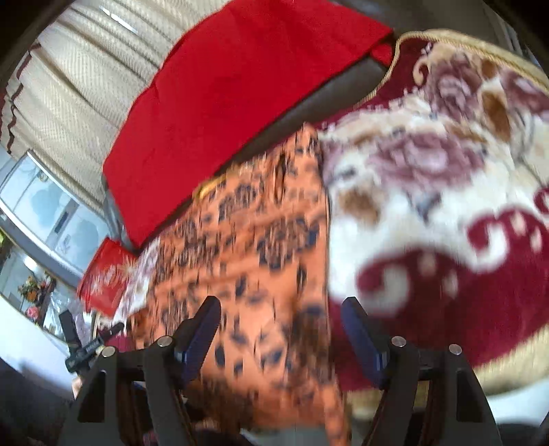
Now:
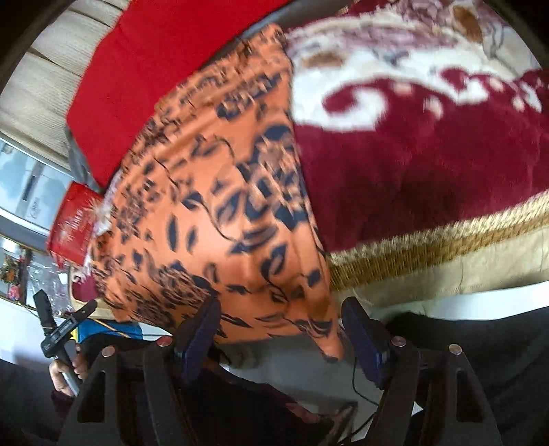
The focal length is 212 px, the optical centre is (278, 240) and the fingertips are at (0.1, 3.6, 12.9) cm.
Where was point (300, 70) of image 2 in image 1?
[336, 213]
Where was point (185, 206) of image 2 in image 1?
[232, 340]
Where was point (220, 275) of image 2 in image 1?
[260, 399]
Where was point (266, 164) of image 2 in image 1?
[305, 339]
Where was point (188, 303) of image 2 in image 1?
[227, 404]
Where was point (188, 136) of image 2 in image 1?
[232, 275]
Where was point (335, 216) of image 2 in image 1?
[353, 377]
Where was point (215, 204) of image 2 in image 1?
[260, 351]
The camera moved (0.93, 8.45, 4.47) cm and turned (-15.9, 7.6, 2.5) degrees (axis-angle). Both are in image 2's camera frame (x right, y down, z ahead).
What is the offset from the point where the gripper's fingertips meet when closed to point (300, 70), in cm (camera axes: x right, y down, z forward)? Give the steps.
In image 1: (336, 213)
Lens distortion: too large to triangulate
Depth: about 15.4 cm
Right of the camera: about 2.1 cm
Down from the camera: about -16.3 cm
From the fingertips = (right, down, depth) - fingertips = (2.1, -16.3, 15.4) - (0.1, 3.6, 12.9) = (2.0, -19.9, 2.5) cm
Between the fingers? no
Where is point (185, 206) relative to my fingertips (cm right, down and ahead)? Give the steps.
In image 1: (232, 340)
Lens distortion: too large to triangulate
Depth: about 17.5 cm
Right of the camera: about -8.3 cm
Down from the camera: about -3.0 cm
From the fingertips = (right, down, depth) - fingertips = (-8.3, -3.0, 17.5) - (0.1, 3.6, 12.9) = (-8.4, -6.6, 4.6) cm
Between the fingers? no
